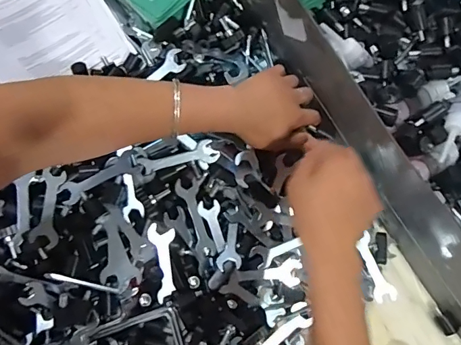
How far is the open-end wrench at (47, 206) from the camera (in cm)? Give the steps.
Edges: (55, 176), (46, 249)
Actual size parallel to the image plane ≈ 8.1 cm
Size in the image = √((55 - 46)² + (249 - 176)²) = 74 px
Focal length ≈ 430 px
Distance = focal length · actual size / size in the image = 430 · 8.1 / 74 = 47.1 cm
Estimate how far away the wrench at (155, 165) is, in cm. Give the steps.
Edges: (142, 168), (216, 150)
Actual size parallel to the image plane ≈ 8.8 cm
Size in the image = √((216 - 142)² + (168 - 150)²) = 76 px
Distance = focal length · actual size / size in the image = 430 · 8.8 / 76 = 49.8 cm
